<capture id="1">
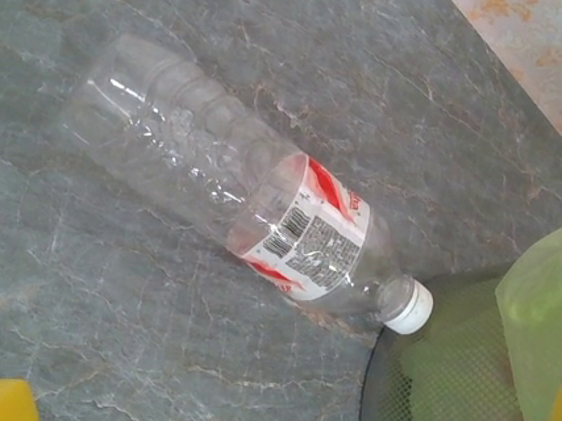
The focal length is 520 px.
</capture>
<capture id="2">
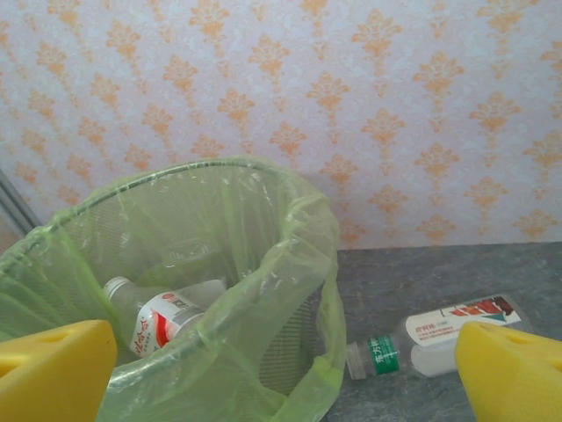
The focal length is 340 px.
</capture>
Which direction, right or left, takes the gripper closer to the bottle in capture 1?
left

